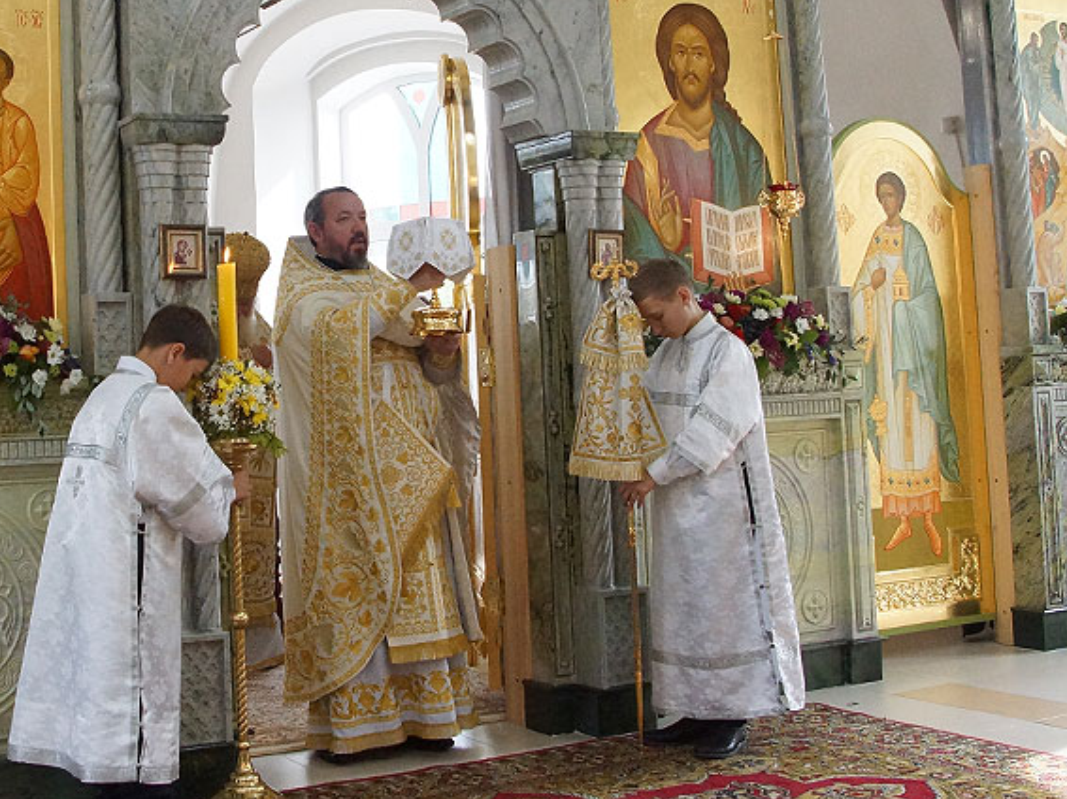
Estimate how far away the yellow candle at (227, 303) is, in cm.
529.3
